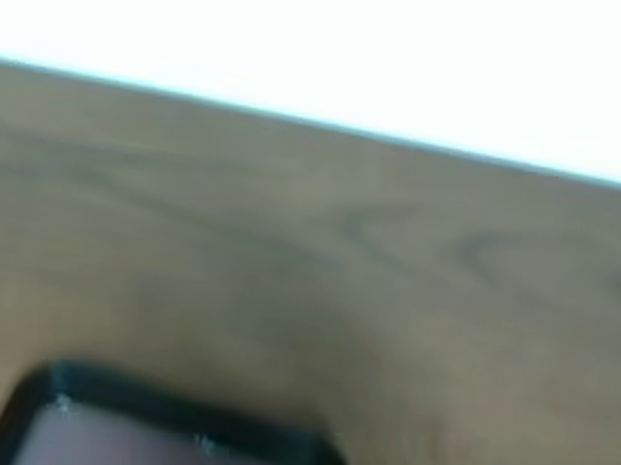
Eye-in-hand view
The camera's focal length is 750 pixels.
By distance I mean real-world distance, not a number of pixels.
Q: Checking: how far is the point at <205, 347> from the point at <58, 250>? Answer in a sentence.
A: As the crow flies, the point at <205, 347> to the point at <58, 250> is 4.8 in.
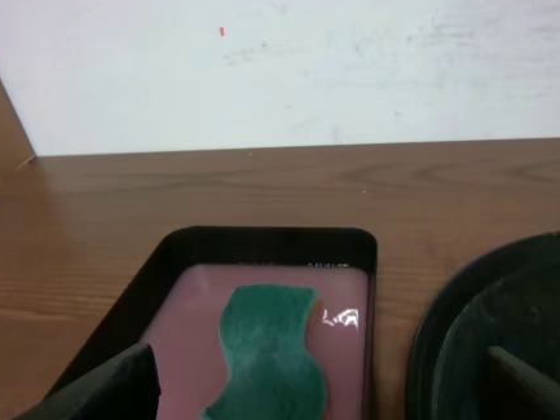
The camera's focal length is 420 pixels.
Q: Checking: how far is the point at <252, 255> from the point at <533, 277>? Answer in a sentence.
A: As the crow flies, the point at <252, 255> to the point at <533, 277> is 9.4 in.
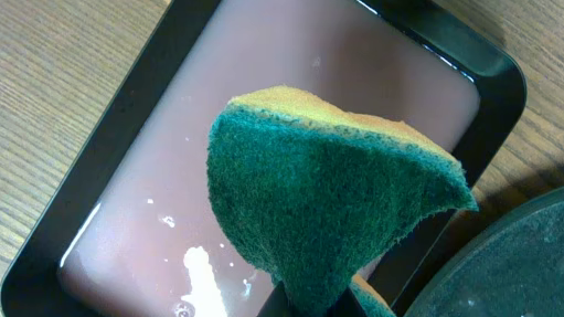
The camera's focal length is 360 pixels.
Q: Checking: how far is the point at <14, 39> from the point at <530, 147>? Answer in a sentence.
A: As the crow flies, the point at <14, 39> to the point at <530, 147> is 13.1 in.
